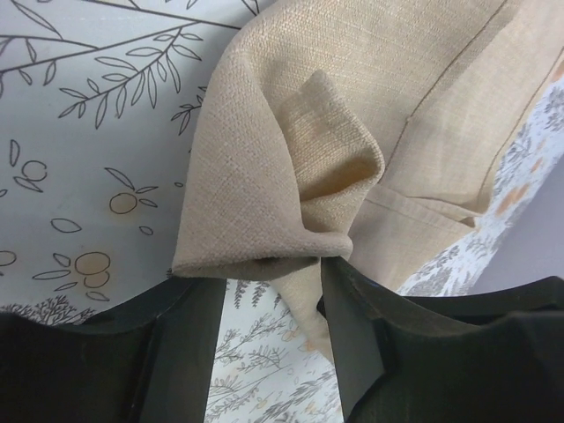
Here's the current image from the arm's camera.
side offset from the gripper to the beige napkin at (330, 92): right 1.8 cm
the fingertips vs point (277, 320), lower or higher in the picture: higher
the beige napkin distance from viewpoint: 10.5 cm
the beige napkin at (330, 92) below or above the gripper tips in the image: above
